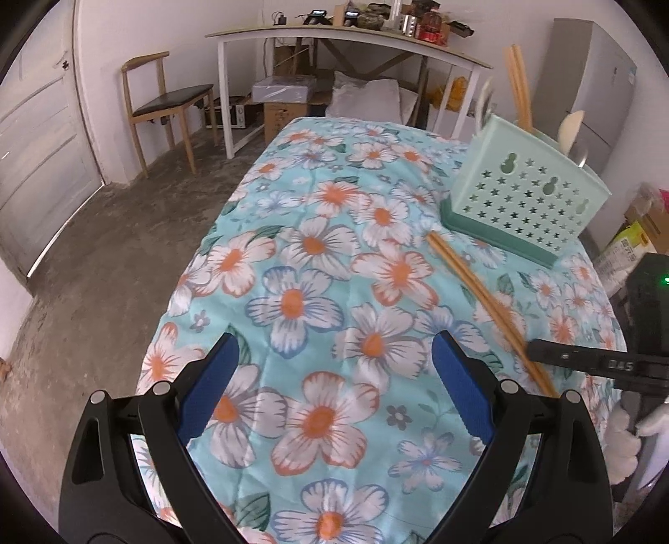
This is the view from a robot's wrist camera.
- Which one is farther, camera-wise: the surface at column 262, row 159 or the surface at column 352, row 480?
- the surface at column 262, row 159
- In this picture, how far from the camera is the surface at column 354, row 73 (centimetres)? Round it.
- about 145 cm
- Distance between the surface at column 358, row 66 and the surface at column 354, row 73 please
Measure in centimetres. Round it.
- about 23 cm
